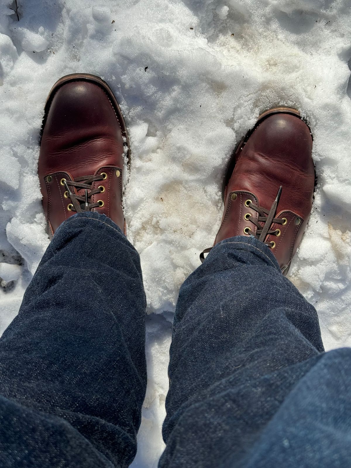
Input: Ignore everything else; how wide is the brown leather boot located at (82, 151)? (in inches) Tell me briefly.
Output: About 4.2 inches across.
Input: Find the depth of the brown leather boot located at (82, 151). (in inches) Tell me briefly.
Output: I'd estimate 19.5 inches.
